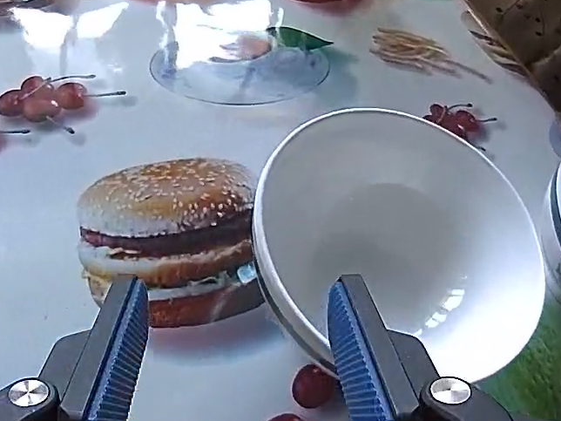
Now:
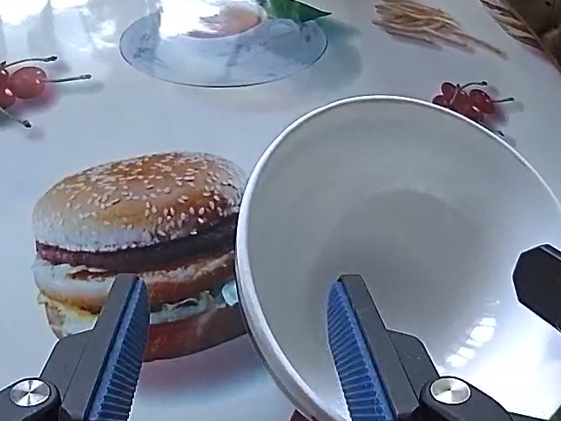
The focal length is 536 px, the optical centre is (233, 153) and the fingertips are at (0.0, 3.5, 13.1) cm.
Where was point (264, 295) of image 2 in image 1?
[278, 269]
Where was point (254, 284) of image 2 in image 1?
[271, 260]
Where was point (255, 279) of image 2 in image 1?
[271, 256]
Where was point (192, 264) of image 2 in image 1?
[212, 249]
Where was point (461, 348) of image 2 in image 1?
[435, 313]
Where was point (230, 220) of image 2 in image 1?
[245, 214]
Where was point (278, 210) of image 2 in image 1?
[288, 204]
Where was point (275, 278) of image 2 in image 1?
[286, 259]
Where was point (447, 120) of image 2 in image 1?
[436, 135]
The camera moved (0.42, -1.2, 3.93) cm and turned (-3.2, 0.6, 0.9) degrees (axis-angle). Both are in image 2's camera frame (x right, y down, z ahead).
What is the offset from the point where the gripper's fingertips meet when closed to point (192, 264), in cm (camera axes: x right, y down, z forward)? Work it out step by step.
Match in image 1: (212, 249)
Lens distortion: small
Corrected for the turn = (212, 249) rotated by (3.2, -0.6, -0.9) degrees = (208, 219)
Parallax in y = 219 - 264 = -45 px
Pixels from centre = 219 - 153 = 66 px
Depth = (focal length * move down - pixels from centre * move ahead) / parallax = (536 * (-1.2) - 66 * 3.93) / (-45) = (-643.2 - 259.38) / (-45) = -902.58 / (-45) = 20.1 cm
Right of the camera = (x - centre x) * depth / focal length = (192 - 233) * 20.1 / 536 = -1.5 cm
Down from the camera = (y - centre y) * depth / focal length = (264 - 153) * 20.1 / 536 = 4.2 cm
Offset = (right, down, depth) - fingertips = (-1.5, 4.2, 20.1) - (0.0, 3.5, 13.1) = (-1.5, 0.7, 7.0) cm
If I closed now, would that point be between the fingertips? no
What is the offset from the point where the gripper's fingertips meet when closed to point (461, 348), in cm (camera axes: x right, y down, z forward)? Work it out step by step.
Match in image 1: (435, 313)
Lens distortion: too large to triangulate
Depth ≈ 15.3 cm
Right of the camera ≈ 7.3 cm
Down from the camera ≈ 6.2 cm
Offset = (right, down, depth) - fingertips = (7.3, 6.2, 15.3) - (0.0, 3.5, 13.1) = (7.3, 2.7, 2.2) cm
If I closed now, would that point be between the fingertips? no
